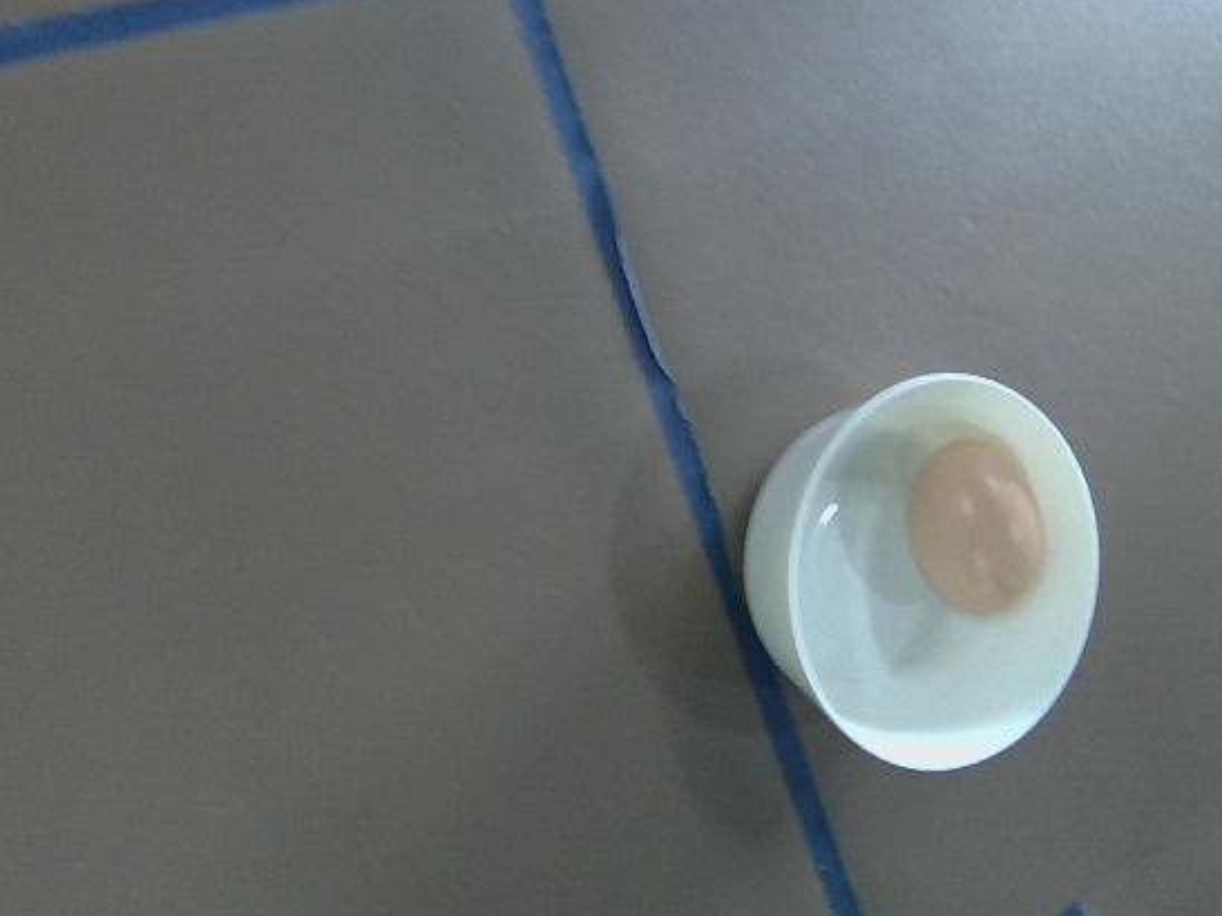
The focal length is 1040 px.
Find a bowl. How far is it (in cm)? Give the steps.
Pixel: (934, 687)
Endpoints: (804, 433), (1063, 692)
Size in pixels = sqrt((1063 - 804)**2 + (692 - 433)**2) = 366 px
True size ~ 11.6 cm
Distance from the camera = focal length * true size / size in pixels = 1040 * 11.6 / 366 = 33.0 cm
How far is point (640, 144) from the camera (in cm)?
32.9
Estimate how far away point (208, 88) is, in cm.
27.8
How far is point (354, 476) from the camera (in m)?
0.287
